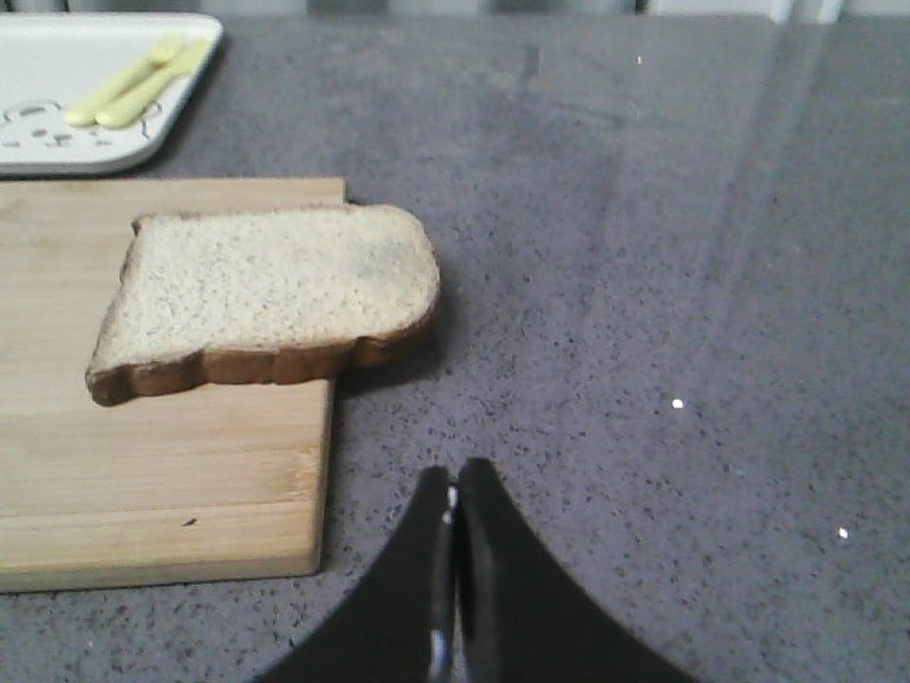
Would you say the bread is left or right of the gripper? left
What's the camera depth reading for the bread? 11.7 in
